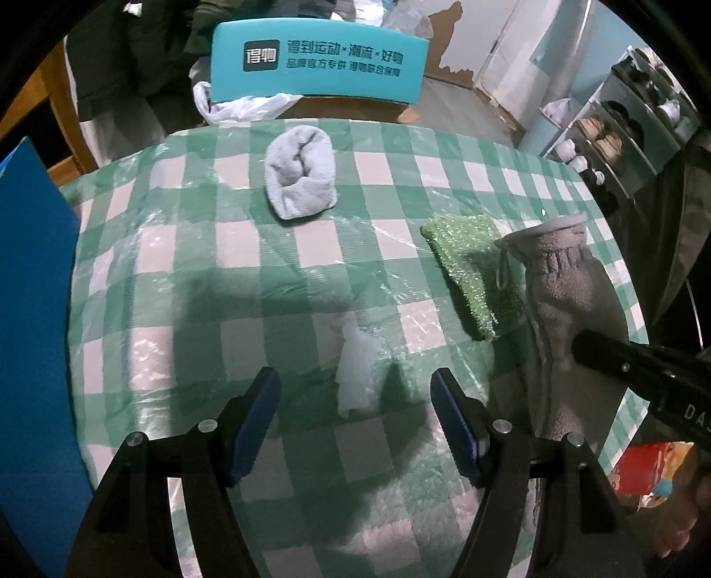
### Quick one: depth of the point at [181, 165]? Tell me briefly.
From the lens, the point at [181, 165] is about 0.161 metres away.

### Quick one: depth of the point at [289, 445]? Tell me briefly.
From the lens, the point at [289, 445] is about 0.130 metres away.

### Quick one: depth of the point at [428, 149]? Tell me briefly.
From the lens, the point at [428, 149] is about 0.232 metres away.

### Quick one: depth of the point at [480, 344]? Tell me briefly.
From the lens, the point at [480, 344] is about 0.186 metres away.

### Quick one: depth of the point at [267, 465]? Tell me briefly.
From the lens, the point at [267, 465] is about 0.121 metres away.

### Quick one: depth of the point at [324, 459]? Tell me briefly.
From the lens, the point at [324, 459] is about 0.132 metres away.

